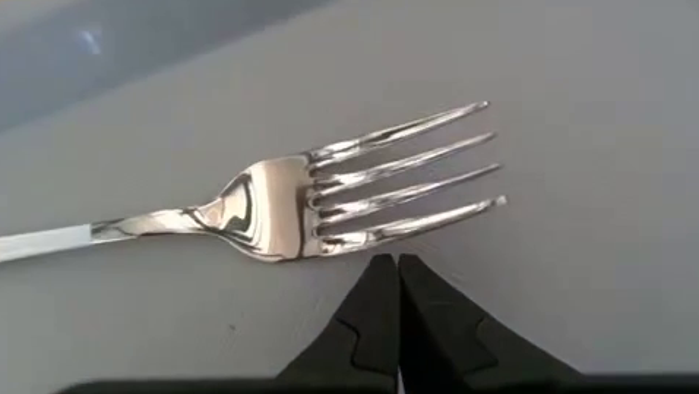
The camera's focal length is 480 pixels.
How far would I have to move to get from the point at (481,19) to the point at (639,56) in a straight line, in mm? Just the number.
38

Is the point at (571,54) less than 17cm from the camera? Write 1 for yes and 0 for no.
1

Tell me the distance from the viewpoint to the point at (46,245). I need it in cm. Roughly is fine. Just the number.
11

